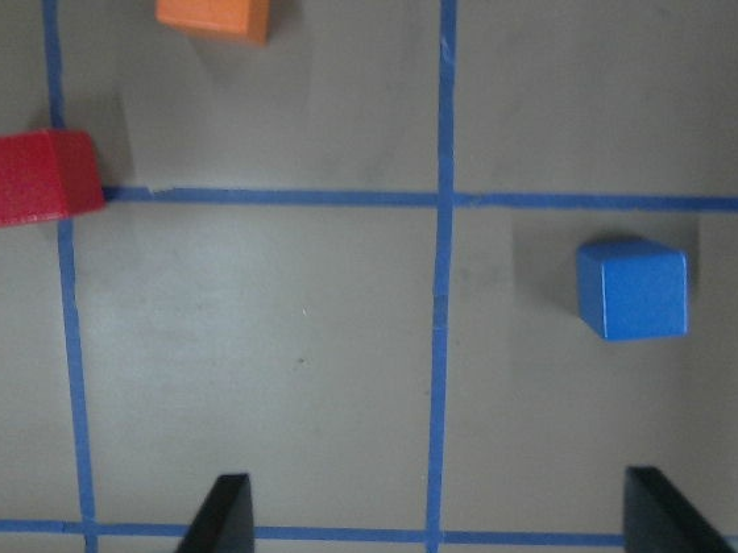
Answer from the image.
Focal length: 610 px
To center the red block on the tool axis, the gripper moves 21.0 cm to the left and 8.5 cm up.
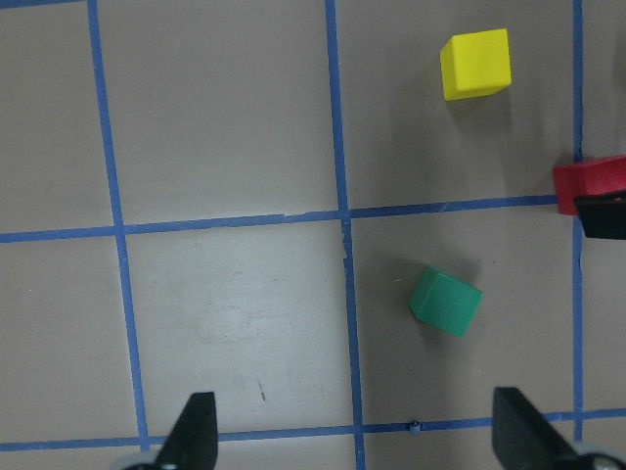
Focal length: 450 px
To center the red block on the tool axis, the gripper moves 24.4 cm to the right and 8.3 cm up.
